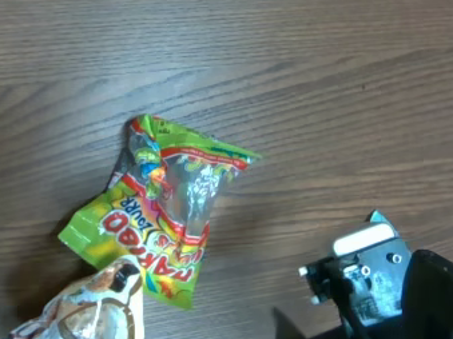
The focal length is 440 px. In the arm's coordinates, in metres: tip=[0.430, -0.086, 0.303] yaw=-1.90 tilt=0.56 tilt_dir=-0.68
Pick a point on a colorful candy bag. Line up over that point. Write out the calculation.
Colorful candy bag: at (144, 219)
Going straight down, the gripper lands at: (96, 177)
Offset right in the image ~ 0.039 m
Offset up in the image ~ -0.033 m
Image right, in the arm's axes = (cos(yaw), sin(yaw)) = (cos(-1.90), sin(-1.90)) = (-0.323, -0.946)
Image up, in the arm's axes = (-sin(yaw), cos(yaw)) = (0.946, -0.323)
Move = offset right * image right + offset up * image up = 0.039 * (-0.323, -0.946) + (-0.033) * (0.946, -0.323) = (-0.044, -0.026) m
Goal = tip + move = (0.430, -0.086) + (-0.044, -0.026) = (0.386, -0.112) m
Length of the move = sqrt((-0.044)**2 + (-0.026)**2) = 0.051 m
Lined up to begin with (within 0.02 m)? 0.051 >= 0.02, so no
